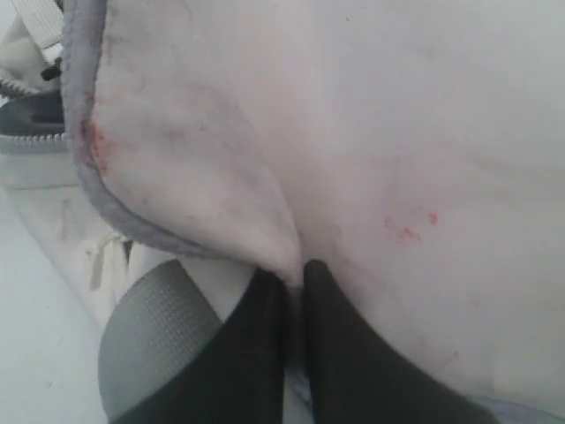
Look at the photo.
Prompt: Which one is deeper in the image, pixel column 244, row 405 or pixel column 76, row 408?
Response: pixel column 76, row 408

Prompt: pixel column 263, row 327 further from lens than pixel column 258, row 390
Response: yes

Prompt: Quick one: depth of pixel column 229, row 372, in centimetres? Digits only.
Response: 7.0

Prompt: Distance between pixel column 202, row 381 and pixel column 258, row 390 please
(Unit: centimetres) Digits only.
Response: 1.0

Prompt: What distance separates pixel column 193, row 380 from the camera, in centimetres? Digits only.
Response: 6.9

Prompt: Give me the range from the camera to pixel column 202, row 381. (Unit: centimetres) Digits only.
Response: 6.8

Prompt: Judging from the image, how far is pixel column 244, row 405 from pixel column 193, row 380, in centimetres? Digits only.
Response: 1.1

